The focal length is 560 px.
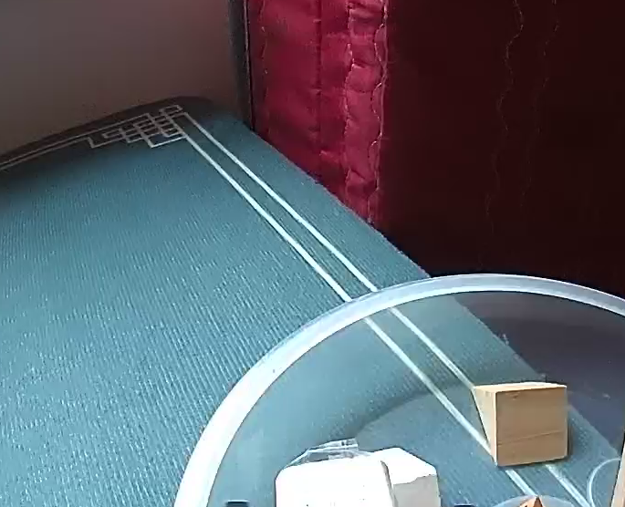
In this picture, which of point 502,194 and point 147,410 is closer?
point 147,410

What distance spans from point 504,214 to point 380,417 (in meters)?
0.181

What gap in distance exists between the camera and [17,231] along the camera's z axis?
0.322 meters

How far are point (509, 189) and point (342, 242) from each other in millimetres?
110

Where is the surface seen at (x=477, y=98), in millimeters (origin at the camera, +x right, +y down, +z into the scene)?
(85, -85, 281)

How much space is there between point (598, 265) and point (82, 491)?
42.1 centimetres

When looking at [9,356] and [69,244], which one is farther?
[69,244]

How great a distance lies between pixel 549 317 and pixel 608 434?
54 mm

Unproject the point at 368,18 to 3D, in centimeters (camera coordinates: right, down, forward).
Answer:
(2.5, -11.8, 26.0)

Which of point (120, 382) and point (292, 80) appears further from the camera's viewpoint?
point (292, 80)

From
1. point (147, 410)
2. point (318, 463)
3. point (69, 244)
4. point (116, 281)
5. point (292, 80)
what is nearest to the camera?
point (318, 463)

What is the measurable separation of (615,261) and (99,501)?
446 millimetres

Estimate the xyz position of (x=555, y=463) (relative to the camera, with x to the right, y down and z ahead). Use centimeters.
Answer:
(9.0, 7.5, 18.2)

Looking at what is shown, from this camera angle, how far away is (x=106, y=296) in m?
0.265

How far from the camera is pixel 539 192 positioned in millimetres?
335

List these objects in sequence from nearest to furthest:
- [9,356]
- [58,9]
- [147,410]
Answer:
[147,410]
[9,356]
[58,9]

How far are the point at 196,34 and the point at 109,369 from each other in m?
0.341

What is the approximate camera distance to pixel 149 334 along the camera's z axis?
24.2cm

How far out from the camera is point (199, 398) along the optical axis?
0.212m

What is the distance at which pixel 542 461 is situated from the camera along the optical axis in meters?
0.183

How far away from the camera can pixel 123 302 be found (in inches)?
10.30

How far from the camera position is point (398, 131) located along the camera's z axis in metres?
0.283

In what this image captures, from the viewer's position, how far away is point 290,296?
0.858 feet
